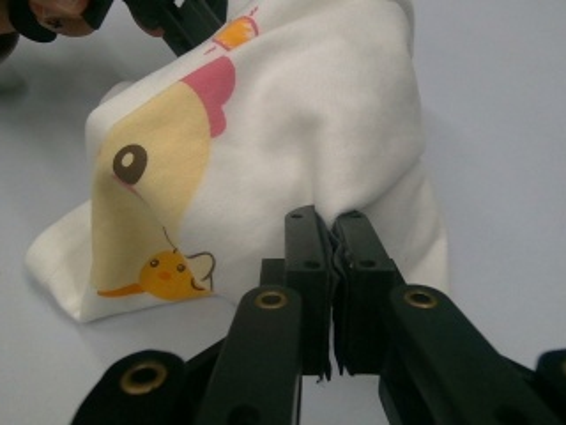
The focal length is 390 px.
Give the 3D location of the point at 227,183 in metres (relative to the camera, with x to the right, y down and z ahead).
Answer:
(-0.016, -0.008, 0.111)

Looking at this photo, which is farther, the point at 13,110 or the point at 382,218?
the point at 13,110

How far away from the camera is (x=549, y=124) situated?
0.226 m

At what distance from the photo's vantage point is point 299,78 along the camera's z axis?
4.62 inches

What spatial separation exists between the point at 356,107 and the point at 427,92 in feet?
0.507

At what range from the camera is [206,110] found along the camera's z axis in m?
0.119

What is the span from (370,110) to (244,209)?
49 millimetres

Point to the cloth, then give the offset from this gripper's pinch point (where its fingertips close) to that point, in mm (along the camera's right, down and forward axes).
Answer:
(313, 114), offset (-2, -35, 1)

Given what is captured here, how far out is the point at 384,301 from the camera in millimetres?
72

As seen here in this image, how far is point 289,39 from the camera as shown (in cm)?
12.1

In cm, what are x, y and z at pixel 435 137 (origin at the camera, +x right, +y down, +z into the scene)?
(8.9, -4.4, 22.1)

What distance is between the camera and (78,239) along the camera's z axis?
0.172 m

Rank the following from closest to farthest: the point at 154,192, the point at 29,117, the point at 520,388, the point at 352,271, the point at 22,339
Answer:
the point at 520,388
the point at 352,271
the point at 154,192
the point at 22,339
the point at 29,117

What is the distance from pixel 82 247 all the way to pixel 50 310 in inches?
1.17

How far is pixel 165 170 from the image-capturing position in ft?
0.371

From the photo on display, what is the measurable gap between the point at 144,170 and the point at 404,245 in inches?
3.42

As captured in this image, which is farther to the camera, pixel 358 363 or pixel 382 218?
pixel 382 218

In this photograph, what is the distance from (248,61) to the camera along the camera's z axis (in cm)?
11.9
